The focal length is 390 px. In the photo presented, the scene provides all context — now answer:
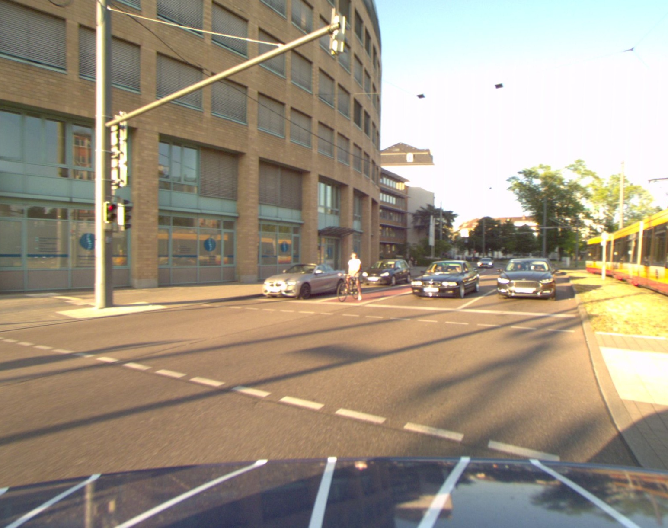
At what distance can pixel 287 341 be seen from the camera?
25.8 feet

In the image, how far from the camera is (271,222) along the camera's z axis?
76.0ft

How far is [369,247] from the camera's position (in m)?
35.3

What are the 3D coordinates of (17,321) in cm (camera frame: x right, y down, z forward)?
(-831, 151, 1028)

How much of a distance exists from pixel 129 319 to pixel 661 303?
17.6 meters

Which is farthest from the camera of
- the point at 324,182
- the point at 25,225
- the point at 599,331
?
the point at 324,182

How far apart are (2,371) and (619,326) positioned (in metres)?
11.8

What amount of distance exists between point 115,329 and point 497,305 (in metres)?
11.5

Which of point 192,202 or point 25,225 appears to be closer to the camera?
point 25,225

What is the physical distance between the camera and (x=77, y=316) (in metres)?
11.2

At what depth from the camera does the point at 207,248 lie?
19.8 meters

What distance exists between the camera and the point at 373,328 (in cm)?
920

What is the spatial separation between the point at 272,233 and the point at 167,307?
10.7 metres

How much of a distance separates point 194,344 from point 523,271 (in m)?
13.1

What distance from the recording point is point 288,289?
1450 centimetres

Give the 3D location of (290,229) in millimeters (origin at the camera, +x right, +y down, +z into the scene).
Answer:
(-2969, -2346, 26591)

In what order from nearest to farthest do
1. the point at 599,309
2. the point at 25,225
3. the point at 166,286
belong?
1. the point at 599,309
2. the point at 25,225
3. the point at 166,286

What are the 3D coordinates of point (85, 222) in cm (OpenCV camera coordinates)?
(-1230, -205, 1936)

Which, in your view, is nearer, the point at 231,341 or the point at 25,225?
the point at 231,341

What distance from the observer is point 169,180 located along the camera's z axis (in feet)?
59.5

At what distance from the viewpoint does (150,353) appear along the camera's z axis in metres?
6.94

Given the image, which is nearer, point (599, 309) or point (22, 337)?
point (22, 337)

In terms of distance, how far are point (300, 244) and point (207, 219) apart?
23.6 feet
